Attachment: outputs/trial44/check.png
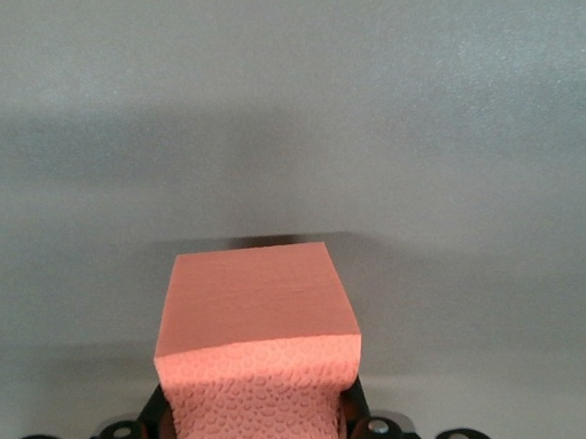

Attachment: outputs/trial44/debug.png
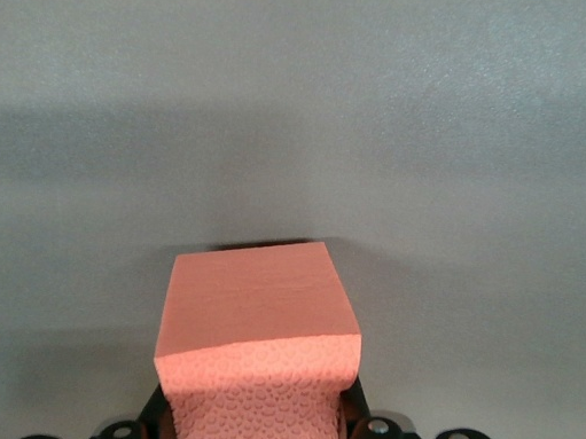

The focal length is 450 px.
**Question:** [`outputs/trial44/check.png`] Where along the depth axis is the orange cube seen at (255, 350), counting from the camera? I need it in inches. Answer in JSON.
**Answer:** {"answer_in": 5.0}

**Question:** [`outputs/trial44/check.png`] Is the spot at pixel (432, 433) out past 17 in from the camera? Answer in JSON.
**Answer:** {"answer": false}

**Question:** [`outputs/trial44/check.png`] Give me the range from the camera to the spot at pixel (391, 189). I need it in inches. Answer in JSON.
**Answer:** {"answer_in": 7.7}

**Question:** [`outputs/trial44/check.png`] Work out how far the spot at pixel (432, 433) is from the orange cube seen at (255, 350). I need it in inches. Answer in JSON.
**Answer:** {"answer_in": 5.8}

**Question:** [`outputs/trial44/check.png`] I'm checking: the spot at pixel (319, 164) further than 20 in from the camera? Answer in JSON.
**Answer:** {"answer": false}

